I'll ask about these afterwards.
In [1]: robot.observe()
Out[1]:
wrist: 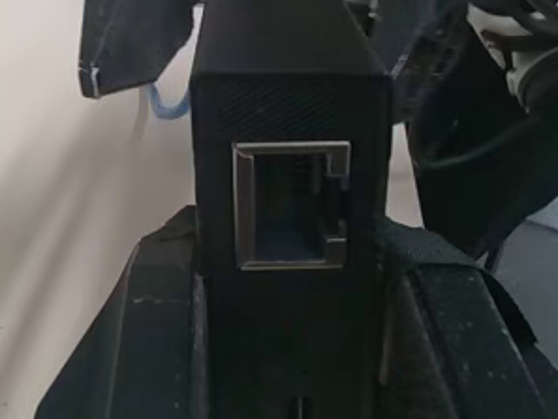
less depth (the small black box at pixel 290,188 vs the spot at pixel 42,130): small black box at pixel 290,188
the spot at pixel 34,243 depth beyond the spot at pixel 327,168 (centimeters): 17
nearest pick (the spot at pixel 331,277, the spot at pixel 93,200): spot at pixel 331,277
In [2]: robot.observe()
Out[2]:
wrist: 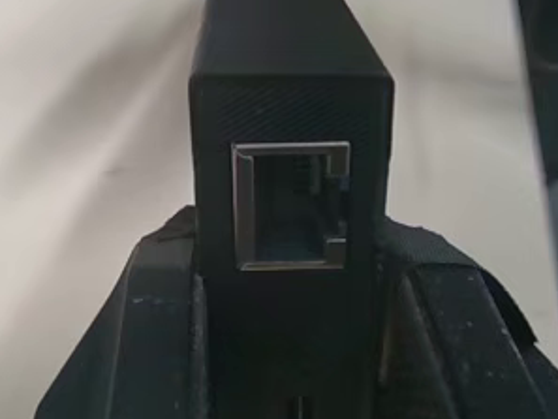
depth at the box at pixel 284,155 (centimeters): 8
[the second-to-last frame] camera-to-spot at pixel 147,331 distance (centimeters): 7
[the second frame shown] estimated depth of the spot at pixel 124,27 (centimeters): 31
